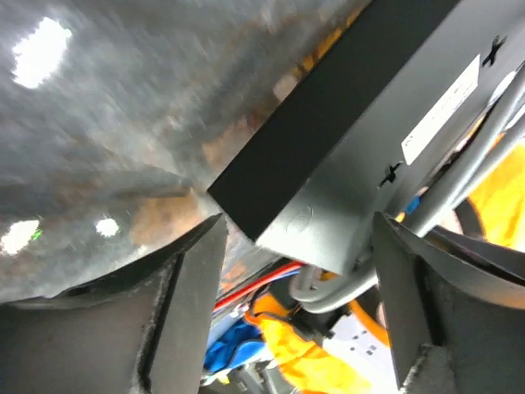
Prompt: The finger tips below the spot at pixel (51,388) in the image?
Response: no

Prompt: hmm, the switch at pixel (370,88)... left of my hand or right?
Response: right

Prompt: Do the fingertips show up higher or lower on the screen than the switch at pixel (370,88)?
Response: lower

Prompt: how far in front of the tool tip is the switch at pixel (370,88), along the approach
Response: about 9 millimeters

